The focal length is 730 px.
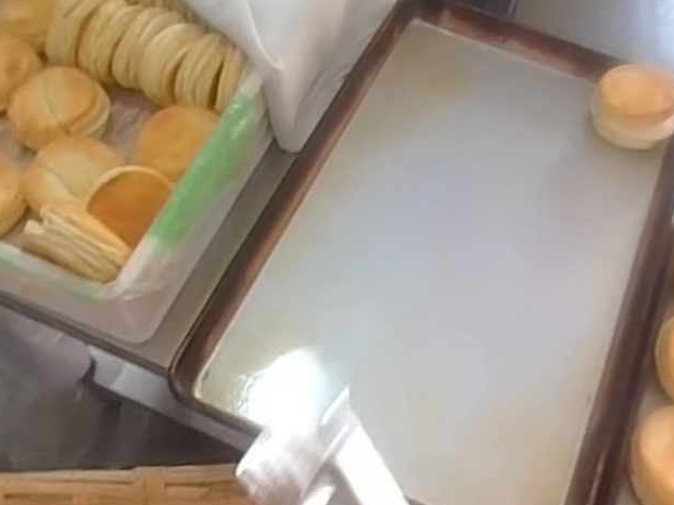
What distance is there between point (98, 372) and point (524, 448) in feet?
3.01

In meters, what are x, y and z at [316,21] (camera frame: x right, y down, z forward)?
(-0.024, -0.269, 0.845)

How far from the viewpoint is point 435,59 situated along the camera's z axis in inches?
34.68

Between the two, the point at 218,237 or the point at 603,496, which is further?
the point at 218,237

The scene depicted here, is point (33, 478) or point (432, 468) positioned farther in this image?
point (33, 478)

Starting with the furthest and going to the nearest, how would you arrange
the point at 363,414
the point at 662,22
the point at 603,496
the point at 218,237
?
the point at 662,22 → the point at 218,237 → the point at 363,414 → the point at 603,496

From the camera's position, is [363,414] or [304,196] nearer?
[363,414]

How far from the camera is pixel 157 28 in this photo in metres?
0.83

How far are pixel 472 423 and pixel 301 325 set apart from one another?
0.650 ft

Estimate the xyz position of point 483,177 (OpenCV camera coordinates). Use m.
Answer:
(0.162, -0.084, 0.801)

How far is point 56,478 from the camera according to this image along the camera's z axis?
780mm

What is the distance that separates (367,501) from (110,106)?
57.0 cm

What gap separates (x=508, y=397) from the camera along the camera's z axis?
717 mm

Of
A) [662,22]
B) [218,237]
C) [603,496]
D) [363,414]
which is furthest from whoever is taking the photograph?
[662,22]

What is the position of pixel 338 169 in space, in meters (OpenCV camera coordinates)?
(0.002, -0.095, 0.838)

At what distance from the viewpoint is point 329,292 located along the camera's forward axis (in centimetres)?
77.9

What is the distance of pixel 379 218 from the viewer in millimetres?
802

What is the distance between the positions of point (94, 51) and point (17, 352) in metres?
0.49

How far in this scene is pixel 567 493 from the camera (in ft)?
2.23

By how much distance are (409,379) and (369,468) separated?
233mm

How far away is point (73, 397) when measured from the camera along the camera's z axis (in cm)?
156.3

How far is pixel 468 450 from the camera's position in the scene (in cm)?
69.9

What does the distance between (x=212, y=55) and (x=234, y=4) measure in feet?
0.20
